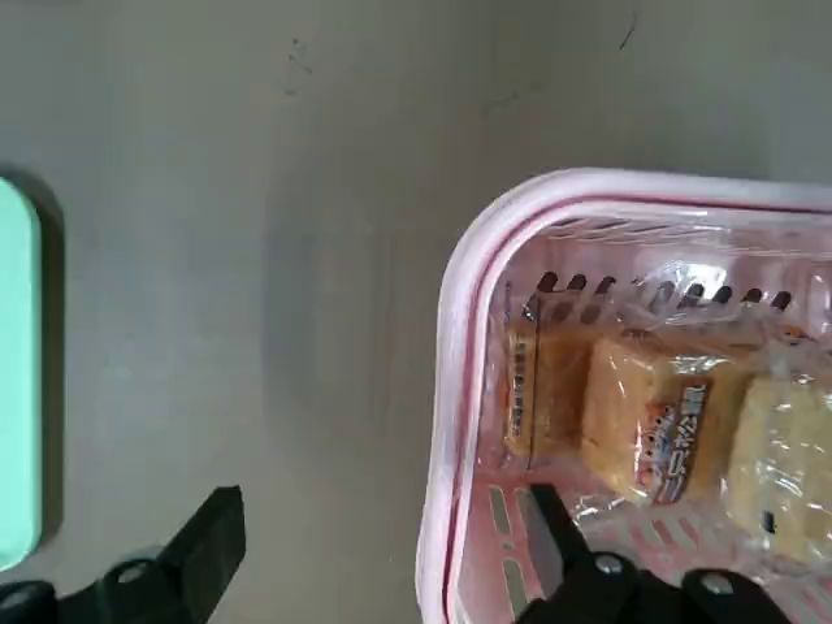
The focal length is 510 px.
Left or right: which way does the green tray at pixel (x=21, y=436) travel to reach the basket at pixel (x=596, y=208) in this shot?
Right
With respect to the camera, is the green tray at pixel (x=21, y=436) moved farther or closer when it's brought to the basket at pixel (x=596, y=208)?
Closer
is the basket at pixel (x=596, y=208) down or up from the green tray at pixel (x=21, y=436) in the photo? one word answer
Up
